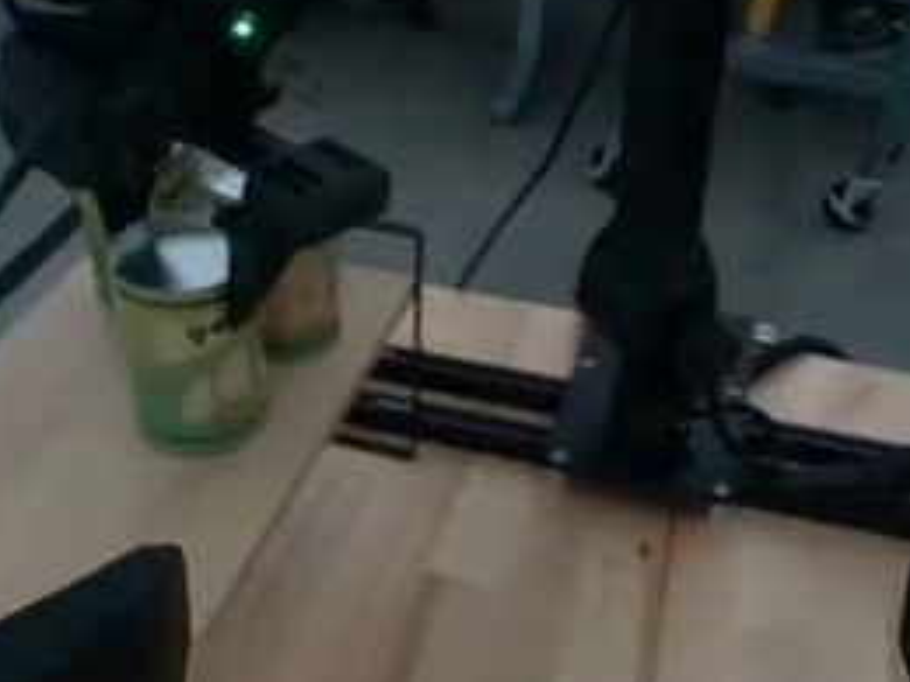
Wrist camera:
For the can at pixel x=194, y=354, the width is 6.6 centimetres.
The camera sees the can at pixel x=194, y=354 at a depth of 52.2 centimetres.
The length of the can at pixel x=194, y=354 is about 11.2 centimetres.
